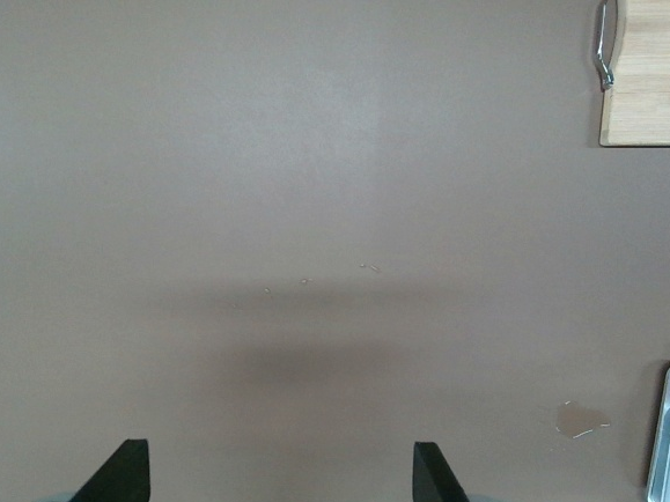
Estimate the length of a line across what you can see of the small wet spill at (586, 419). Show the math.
Physical size ≈ 6.7 cm
Opposite edges: (557, 419), (609, 419)
Size in pixels = 609 − 557 = 52 px
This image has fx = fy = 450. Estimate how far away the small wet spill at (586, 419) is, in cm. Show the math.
Depth = focal length × physical size / size in pixels = 450 × 6.7 / 52 = 58.0 cm
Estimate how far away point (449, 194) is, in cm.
51.9
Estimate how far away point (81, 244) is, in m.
0.537
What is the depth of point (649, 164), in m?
0.509
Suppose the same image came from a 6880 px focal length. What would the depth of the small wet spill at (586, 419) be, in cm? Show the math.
Depth = focal length × physical size / size in pixels = 6880 × 6.7 / 52 = 886.5 cm
